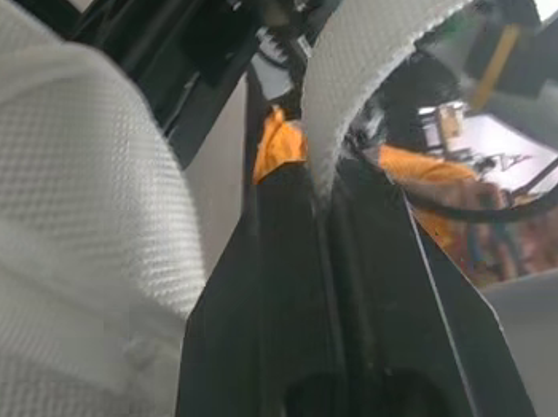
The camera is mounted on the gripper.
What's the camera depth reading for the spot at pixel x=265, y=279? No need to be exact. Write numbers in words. sixty-six millimetres
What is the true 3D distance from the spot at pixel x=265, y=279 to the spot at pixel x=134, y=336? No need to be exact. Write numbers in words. thirty-one millimetres
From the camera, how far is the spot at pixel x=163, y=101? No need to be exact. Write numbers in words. one hundred twenty millimetres
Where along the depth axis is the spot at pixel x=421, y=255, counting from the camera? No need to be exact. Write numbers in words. sixty-eight millimetres
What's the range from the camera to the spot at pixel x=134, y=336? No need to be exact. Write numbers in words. eighty-nine millimetres
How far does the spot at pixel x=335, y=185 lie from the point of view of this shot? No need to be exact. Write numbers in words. eighty millimetres
